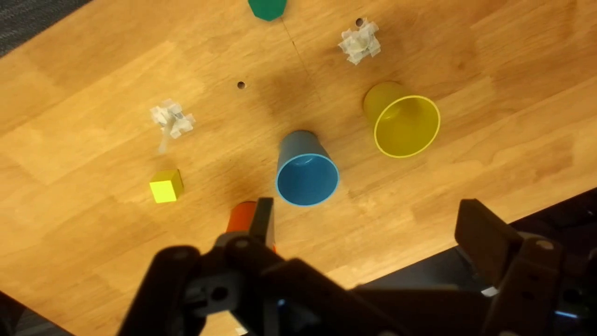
### camera to the blue cup located at x=308, y=181 distance pls
I need it in centimeters. Tell me briefly.
Somewhere near 45.9cm.

### Does a 3cm opening suffice to grasp the small yellow cube located at x=164, y=187 across its width?
nope

### How far back from the lens is the yellow cup located at x=407, y=126 in centimeters? Answer in a sentence.
It's 43.5cm away.

